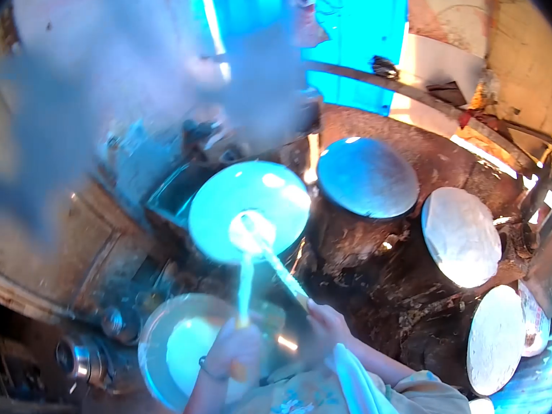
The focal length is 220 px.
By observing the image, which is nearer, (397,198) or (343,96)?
(397,198)

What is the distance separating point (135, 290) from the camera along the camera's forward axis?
115.0cm

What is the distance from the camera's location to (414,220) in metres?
0.739

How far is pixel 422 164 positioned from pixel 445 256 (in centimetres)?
54.3

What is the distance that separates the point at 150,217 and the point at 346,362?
1.109m

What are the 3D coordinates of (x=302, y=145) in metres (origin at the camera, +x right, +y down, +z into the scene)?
(0.118, -0.270, 0.958)

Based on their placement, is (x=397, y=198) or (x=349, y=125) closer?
(x=397, y=198)

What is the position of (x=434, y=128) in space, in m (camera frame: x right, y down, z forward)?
(0.706, -0.360, 0.765)

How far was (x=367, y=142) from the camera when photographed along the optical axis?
2.633ft

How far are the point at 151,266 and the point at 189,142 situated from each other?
32.13 inches

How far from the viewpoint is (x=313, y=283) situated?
3.678 ft

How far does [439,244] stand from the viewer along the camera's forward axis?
0.539 m

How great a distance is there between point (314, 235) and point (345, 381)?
83.1 centimetres

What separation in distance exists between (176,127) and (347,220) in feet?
3.020

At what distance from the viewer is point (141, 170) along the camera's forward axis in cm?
91.7

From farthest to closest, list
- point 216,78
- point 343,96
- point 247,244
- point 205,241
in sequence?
point 216,78, point 343,96, point 205,241, point 247,244

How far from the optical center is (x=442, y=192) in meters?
0.632

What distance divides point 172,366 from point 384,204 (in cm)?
103.7

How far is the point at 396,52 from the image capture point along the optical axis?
61.3cm

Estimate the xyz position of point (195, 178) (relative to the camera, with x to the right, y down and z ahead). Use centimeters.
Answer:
(-44.6, -16.0, 117.8)

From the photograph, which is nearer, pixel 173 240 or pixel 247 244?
pixel 247 244

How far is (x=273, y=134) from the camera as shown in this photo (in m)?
0.840

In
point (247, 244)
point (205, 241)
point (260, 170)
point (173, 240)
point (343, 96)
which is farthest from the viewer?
point (173, 240)
